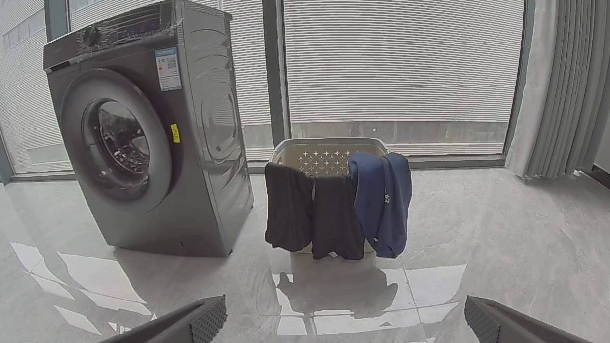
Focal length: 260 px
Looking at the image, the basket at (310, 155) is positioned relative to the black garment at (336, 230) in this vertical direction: up.
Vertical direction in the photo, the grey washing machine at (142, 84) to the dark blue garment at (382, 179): down.
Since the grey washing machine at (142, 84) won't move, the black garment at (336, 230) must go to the left in the image to meet it.
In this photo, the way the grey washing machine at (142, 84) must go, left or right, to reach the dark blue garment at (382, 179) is right.
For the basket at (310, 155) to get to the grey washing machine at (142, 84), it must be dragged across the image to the left.
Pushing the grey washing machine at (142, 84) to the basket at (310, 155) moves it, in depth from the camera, farther
